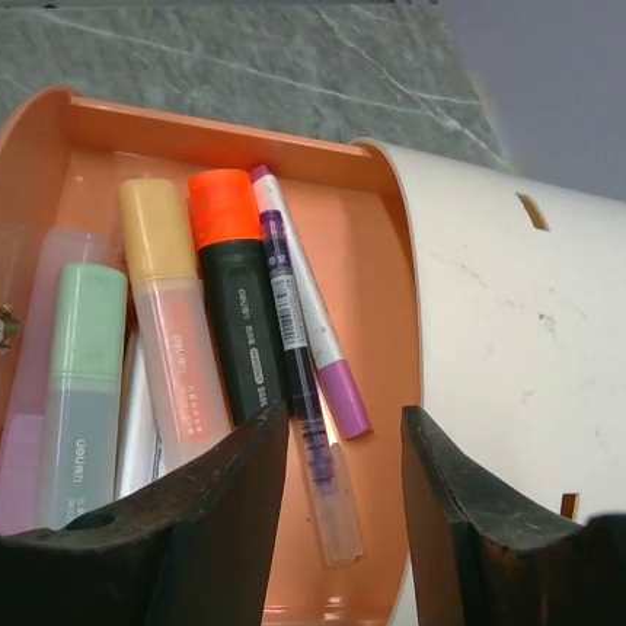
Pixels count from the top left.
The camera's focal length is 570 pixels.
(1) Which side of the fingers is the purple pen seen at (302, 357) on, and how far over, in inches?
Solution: Around 0.7 inches left.
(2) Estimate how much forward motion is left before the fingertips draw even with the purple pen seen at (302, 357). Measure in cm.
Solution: 5.8 centimetres forward.
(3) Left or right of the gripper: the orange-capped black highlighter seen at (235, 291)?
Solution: Left, no doubt.
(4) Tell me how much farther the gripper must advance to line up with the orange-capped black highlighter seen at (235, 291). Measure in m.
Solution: The orange-capped black highlighter seen at (235, 291) is 0.078 metres ahead.
